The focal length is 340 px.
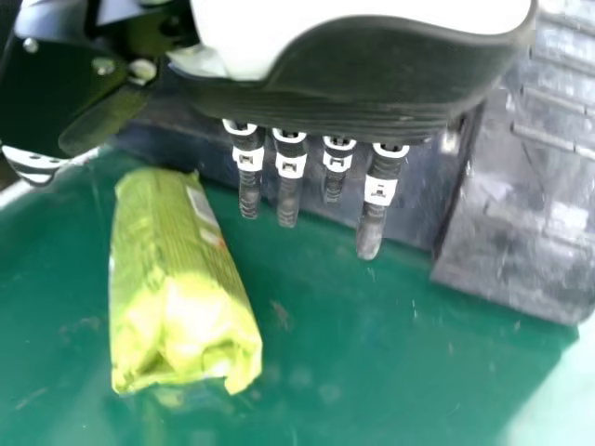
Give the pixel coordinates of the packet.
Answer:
(177, 278)

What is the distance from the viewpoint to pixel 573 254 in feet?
0.50
